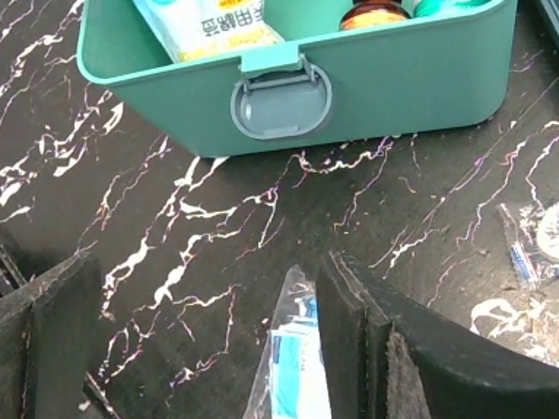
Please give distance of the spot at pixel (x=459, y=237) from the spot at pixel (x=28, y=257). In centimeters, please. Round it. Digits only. 31
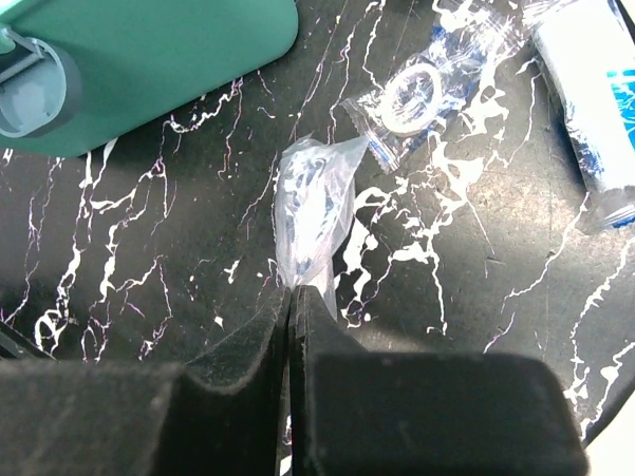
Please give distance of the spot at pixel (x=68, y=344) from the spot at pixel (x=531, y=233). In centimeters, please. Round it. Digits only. 33
